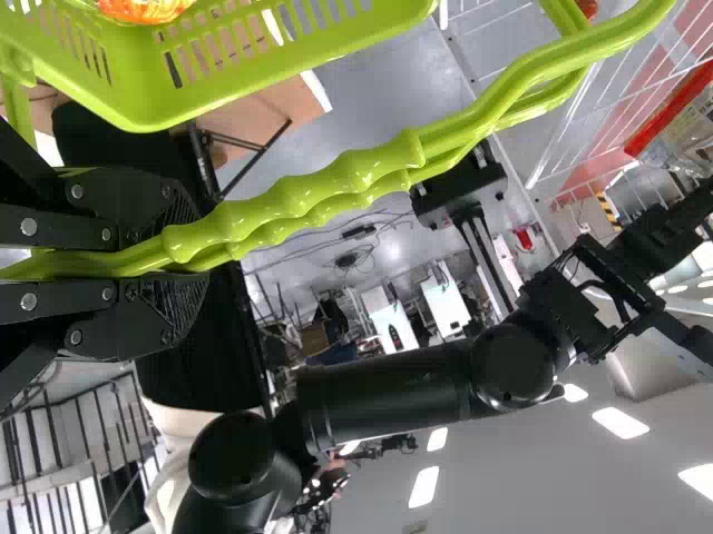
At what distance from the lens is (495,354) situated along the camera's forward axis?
380mm

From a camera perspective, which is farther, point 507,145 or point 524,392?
point 507,145

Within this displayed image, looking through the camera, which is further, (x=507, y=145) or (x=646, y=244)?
(x=507, y=145)

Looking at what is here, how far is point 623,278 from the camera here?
1.314 feet

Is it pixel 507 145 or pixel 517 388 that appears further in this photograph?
pixel 507 145

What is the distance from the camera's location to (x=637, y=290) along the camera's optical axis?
0.394m

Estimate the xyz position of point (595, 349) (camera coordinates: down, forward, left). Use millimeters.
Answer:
(80, 396, -218)

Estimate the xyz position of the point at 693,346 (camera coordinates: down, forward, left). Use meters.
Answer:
(0.074, 0.380, -0.296)

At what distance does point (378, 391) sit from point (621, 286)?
24.6 centimetres

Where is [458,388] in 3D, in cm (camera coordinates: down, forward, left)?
(11.1, 38.4, -9.0)

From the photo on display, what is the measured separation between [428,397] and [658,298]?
8.97 inches

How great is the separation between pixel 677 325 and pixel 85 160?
1.187 metres

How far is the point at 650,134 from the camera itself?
471 mm

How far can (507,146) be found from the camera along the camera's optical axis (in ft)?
1.858

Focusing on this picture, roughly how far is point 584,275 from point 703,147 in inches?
6.69

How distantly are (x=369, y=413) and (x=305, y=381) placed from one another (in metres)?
0.064

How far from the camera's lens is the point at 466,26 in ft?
2.042

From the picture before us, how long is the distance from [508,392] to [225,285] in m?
0.843

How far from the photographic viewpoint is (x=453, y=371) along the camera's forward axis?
38.8cm

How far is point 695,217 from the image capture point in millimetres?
389

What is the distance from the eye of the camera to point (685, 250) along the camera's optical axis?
389 millimetres
